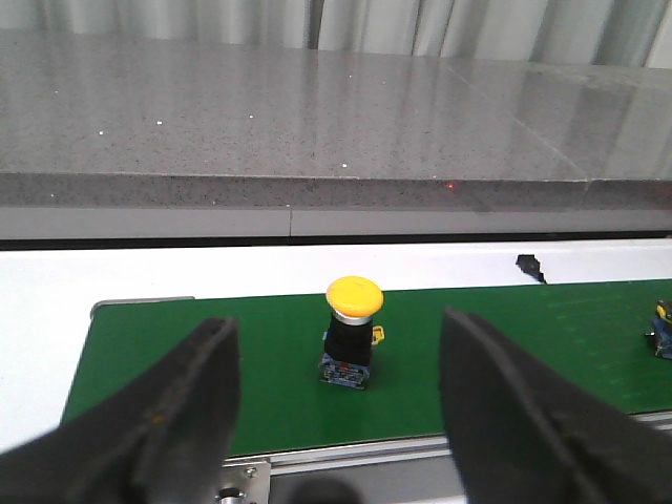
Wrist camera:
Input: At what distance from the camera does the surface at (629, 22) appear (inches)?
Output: 47.9 inches
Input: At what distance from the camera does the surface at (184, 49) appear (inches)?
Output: 41.0 inches
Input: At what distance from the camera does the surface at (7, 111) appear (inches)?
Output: 26.6 inches
